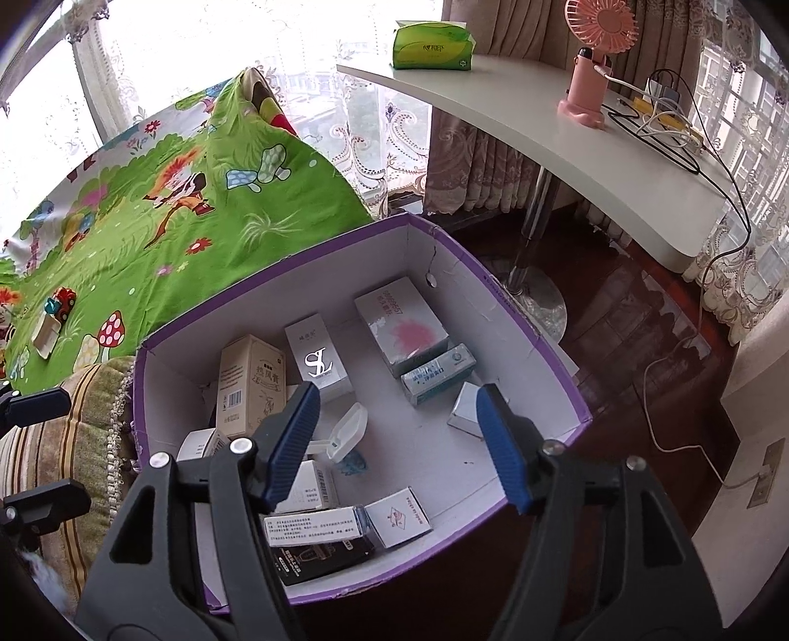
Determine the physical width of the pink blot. Roughly 3.6 centimetres.
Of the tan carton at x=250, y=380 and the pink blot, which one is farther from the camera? Farther: the pink blot
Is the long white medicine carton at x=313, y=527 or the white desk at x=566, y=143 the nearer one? Should be the long white medicine carton.
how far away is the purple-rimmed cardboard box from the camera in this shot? The purple-rimmed cardboard box sits about 25.0 centimetres away.
